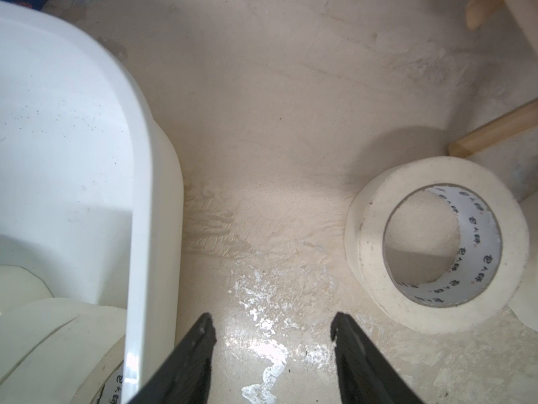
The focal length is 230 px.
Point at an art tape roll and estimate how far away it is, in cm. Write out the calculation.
Pixel: (446, 305)
Edges: (361, 284), (517, 203)
Span in the image = sqrt((517 - 361)^2 + (284 - 203)^2) = 176 px
True span: about 11.8 cm
Distance from the camera = focal length * true span / span in the image = 230 * 11.8 / 176 = 15.4 cm
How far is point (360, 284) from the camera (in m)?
0.196
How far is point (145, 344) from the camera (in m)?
0.112
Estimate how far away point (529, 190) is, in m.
0.189
